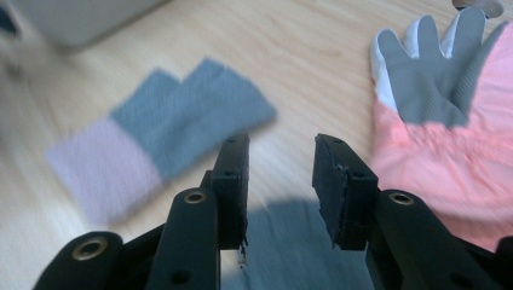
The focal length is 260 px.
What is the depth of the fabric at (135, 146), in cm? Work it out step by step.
Physical span: about 15.1 cm
Edges: (70, 190), (239, 77)
Span in the image = sqrt((239 - 70)^2 + (190 - 77)^2) = 203 px
Distance = focal length * physical span / span in the image = 260 * 15.1 / 203 = 19.3 cm
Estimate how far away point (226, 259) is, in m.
0.164
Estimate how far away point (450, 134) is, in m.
0.156
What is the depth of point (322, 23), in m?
0.281
